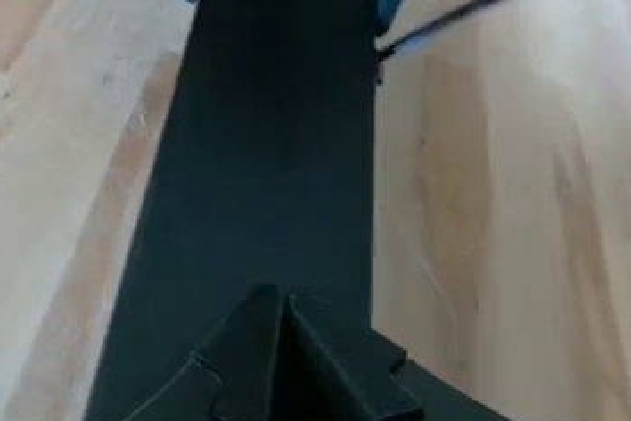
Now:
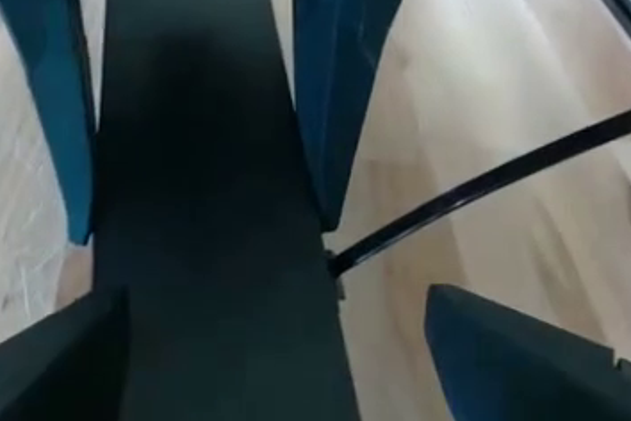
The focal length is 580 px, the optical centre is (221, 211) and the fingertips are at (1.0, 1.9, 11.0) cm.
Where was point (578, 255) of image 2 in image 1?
[594, 169]
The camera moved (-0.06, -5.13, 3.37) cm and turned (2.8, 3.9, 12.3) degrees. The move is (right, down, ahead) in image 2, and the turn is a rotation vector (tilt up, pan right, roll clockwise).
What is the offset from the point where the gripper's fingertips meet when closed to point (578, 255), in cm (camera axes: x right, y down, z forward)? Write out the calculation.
Match in image 1: (594, 169)
Lens distortion: small
With the camera's turn undone = (594, 169) rotated by (-2.8, -3.9, -12.3) degrees = (525, 127)
Parallax in y = 127 - 255 = -128 px
Pixels from centre = 127 - 211 = -84 px
Depth = (focal length × move down - pixels from centre × move ahead) / parallax = (580 × (-5.13) - (-84) × 3.37) / (-128) = (-2975.4 - (-283.08)) / (-128) = -2692.32 / (-128) = 21.0 cm
Right of the camera = (x - centre x) × depth / focal length = (578 - 221) × 21.0 / 580 = 12.9 cm
Down from the camera = (y - centre y) × depth / focal length = (255 - 211) × 21.0 / 580 = 1.6 cm
From the fingertips = (right, down, depth) - fingertips = (12.9, 1.6, 21.0) - (1.0, 1.9, 11.0) = (11.9, -0.3, 10.0) cm
If I closed now, would that point be between the fingertips? no
